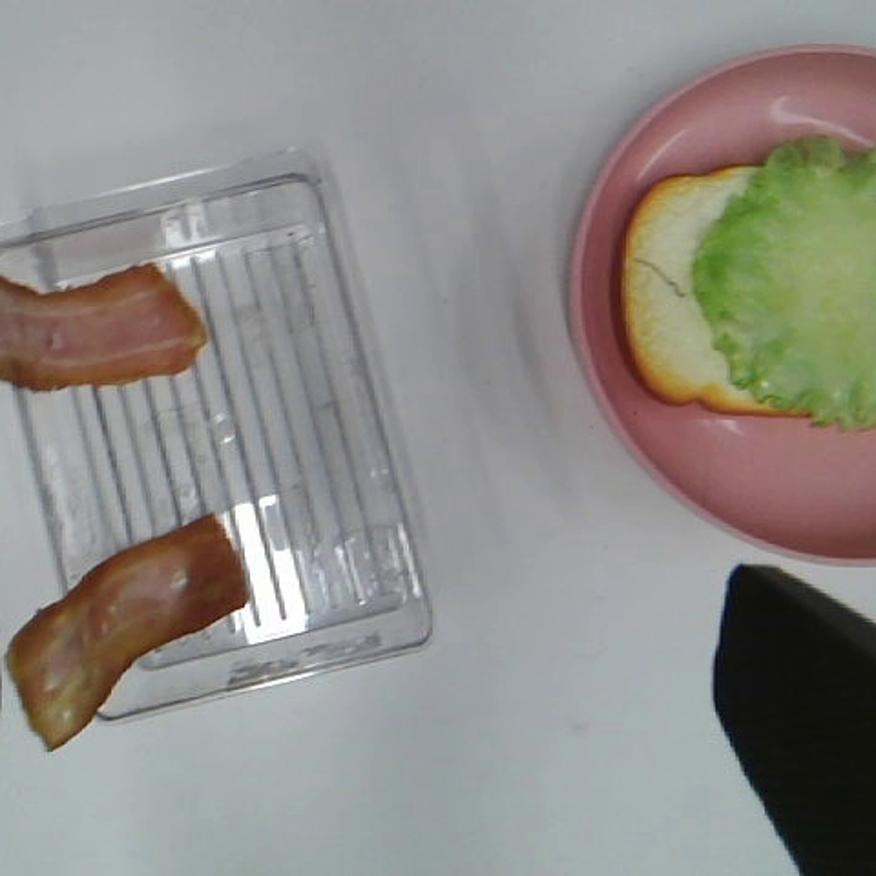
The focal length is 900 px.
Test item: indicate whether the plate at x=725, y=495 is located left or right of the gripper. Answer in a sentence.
I'm going with right.
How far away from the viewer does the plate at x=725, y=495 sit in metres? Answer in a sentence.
It's roughly 0.373 m from the lens.
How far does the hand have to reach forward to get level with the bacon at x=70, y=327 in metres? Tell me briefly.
0.267 m ahead.
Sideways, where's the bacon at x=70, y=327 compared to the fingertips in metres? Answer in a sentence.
It's 0.117 m left.
